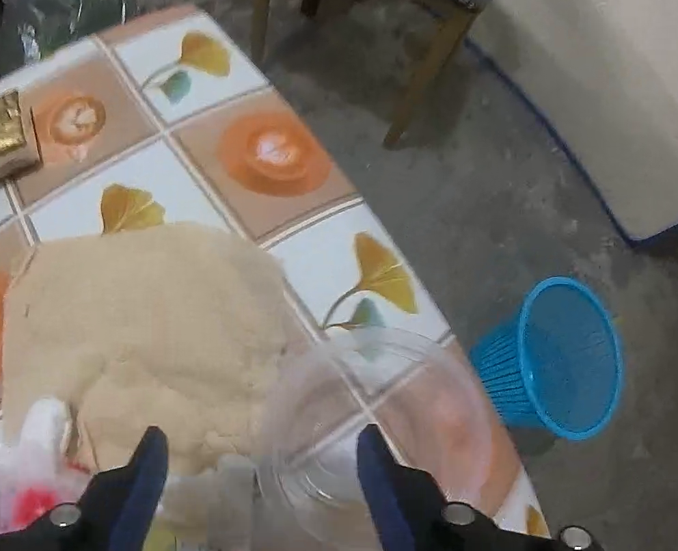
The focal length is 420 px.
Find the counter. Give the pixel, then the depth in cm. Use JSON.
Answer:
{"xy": [194, 123], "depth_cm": 23.7}

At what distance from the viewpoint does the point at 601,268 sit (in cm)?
97.0

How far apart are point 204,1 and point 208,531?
1272 mm

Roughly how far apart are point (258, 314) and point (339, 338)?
0.137 feet

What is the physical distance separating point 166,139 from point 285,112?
0.078 metres

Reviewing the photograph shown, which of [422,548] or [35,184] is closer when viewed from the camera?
[422,548]

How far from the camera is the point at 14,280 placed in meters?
0.175

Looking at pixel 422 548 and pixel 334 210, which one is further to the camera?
pixel 334 210

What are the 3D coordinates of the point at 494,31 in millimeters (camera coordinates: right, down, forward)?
(503, -750, 1070)

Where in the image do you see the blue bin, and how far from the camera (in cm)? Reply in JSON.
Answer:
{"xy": [560, 362], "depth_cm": 72.6}

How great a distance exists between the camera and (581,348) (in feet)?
2.223

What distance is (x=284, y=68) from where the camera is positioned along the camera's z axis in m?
0.928

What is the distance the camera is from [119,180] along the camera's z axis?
0.212 metres

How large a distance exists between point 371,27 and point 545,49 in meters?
0.504

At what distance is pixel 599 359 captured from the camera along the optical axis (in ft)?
2.086

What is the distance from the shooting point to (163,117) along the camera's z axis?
235 millimetres

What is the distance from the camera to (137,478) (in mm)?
78

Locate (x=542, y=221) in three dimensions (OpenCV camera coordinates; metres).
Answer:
(0.509, -0.146, 0.957)

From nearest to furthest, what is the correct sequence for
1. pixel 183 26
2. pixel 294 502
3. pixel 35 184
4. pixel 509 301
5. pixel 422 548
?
pixel 422 548, pixel 294 502, pixel 35 184, pixel 183 26, pixel 509 301
